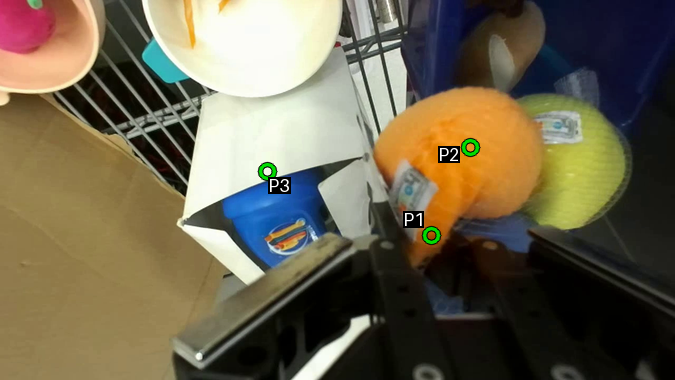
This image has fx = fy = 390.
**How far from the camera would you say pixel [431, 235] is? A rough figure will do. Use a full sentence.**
Along the camera's viewing axis, pixel [431, 235] is 134 mm out.

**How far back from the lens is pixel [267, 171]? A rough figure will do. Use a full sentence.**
Measured from the camera, pixel [267, 171] is 267 mm away.

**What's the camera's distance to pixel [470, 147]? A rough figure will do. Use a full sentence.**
The estimated depth of pixel [470, 147] from the camera is 133 mm.

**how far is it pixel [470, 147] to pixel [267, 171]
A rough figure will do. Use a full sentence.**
The real-world distance between pixel [470, 147] and pixel [267, 171] is approximately 163 mm.

